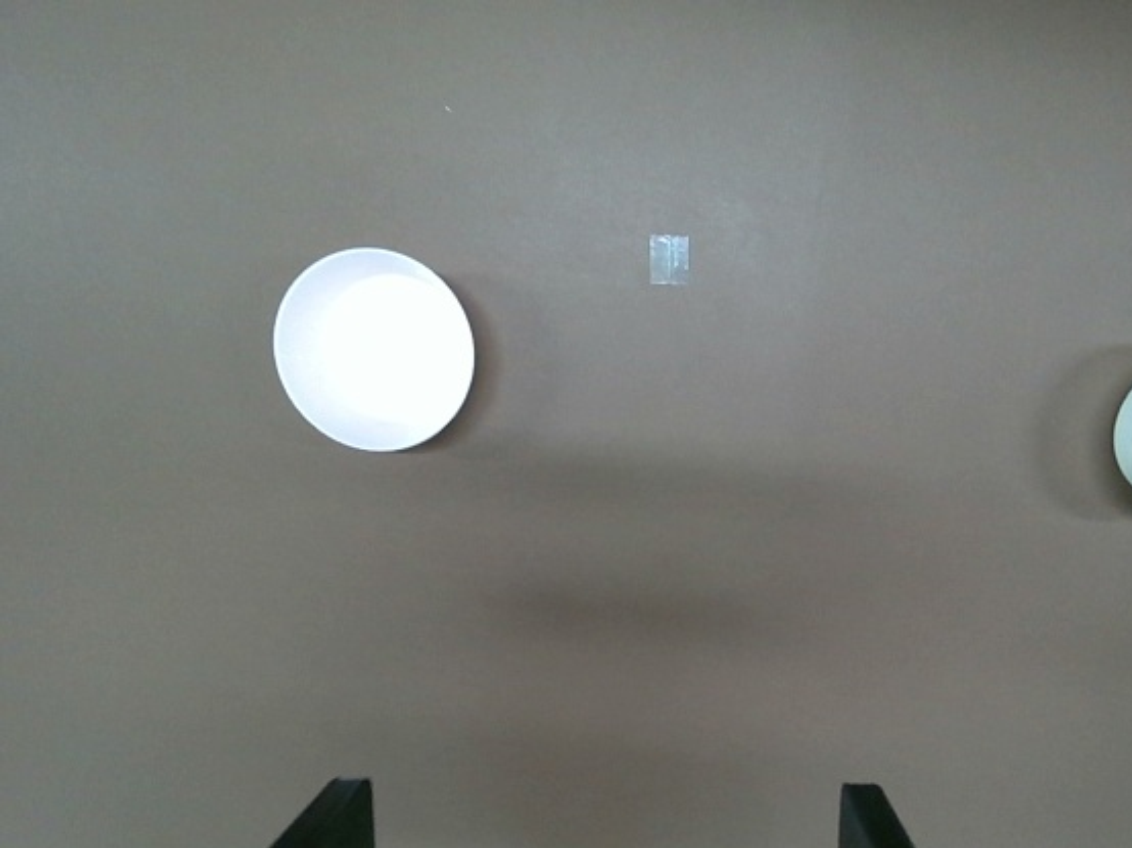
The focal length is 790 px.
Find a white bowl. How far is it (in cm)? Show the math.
Location: (370, 336)
Opposite edges: (373, 248), (373, 450)
Apparent size = 450 − 248 = 202 px
True size ≈ 12.3 cm
Distance = focal length × true size / apparent size = 790 × 12.3 / 202 = 48.1 cm
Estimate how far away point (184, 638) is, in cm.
56.2
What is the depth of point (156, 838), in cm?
60.0
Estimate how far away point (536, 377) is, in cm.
52.0
